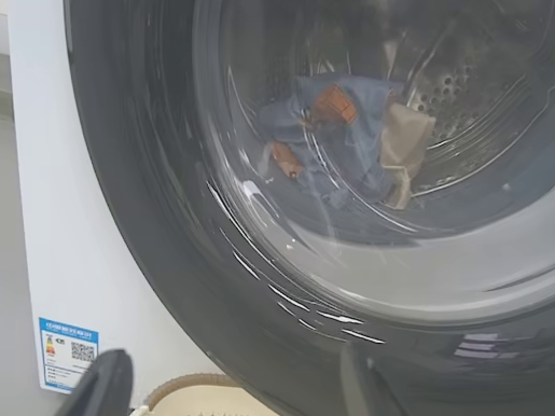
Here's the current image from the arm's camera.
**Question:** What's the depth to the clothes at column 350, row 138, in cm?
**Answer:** 46.9 centimeters

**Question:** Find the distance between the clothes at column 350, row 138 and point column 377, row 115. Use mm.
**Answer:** 29 millimeters

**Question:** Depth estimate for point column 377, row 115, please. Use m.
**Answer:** 0.465 meters

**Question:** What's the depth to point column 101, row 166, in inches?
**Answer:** 15.6 inches

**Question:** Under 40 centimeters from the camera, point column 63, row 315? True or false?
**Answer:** false

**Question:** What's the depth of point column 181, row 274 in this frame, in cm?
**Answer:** 42.2 centimeters

